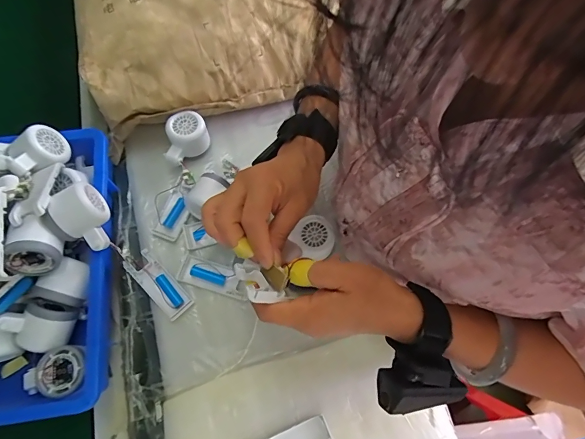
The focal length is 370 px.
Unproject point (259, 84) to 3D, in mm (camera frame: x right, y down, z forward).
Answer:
(-51, -209, 577)

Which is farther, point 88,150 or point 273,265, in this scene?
point 88,150

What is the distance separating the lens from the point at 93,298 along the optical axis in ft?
1.545

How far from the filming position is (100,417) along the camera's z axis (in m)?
0.479

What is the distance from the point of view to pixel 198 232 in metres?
0.544

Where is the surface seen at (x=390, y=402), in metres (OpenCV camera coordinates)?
(0.076, 0.141, 0.289)

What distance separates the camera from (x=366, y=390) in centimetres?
48.0

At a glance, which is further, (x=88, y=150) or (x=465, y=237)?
(x=88, y=150)

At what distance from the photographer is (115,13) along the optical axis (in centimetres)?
55.1

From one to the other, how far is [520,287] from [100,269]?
0.461 metres

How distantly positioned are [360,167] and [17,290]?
0.433 m

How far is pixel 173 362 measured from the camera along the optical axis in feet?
1.630

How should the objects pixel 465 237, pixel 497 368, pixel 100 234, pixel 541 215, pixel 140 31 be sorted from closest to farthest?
pixel 541 215
pixel 465 237
pixel 497 368
pixel 100 234
pixel 140 31

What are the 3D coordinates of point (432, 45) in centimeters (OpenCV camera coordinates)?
(9.9, -12.3, 26.4)

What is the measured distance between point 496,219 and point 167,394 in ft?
1.449

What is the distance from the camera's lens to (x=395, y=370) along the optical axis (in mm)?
304

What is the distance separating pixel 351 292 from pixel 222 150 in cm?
38.3

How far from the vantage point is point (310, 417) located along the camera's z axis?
46.8cm

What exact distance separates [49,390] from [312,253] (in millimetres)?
354

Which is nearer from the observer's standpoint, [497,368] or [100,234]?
[497,368]

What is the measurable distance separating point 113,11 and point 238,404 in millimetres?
584

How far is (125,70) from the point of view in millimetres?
538

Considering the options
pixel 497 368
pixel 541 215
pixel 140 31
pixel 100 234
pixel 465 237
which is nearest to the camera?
pixel 541 215
